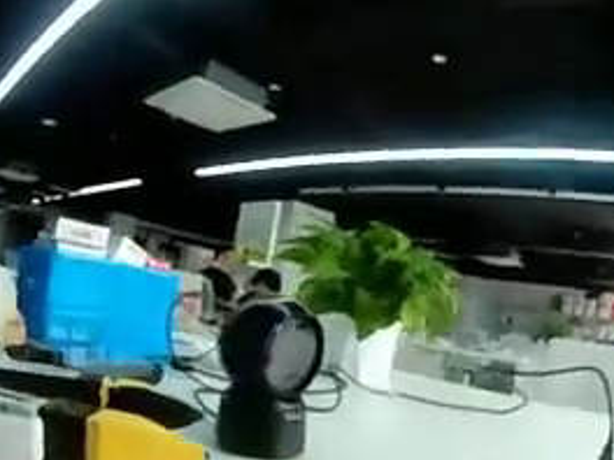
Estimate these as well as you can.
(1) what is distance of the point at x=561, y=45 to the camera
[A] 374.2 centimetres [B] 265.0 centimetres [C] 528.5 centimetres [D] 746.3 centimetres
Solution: [B]
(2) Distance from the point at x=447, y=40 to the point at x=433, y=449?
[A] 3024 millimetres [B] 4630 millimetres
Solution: [A]
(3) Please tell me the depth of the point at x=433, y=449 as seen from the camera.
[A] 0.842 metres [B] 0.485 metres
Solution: [B]
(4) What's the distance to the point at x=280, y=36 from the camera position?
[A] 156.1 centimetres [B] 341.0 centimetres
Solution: [B]
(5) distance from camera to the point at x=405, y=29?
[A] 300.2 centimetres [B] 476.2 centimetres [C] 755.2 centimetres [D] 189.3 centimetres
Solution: [A]
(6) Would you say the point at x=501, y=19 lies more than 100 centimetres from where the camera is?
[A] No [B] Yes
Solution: [B]
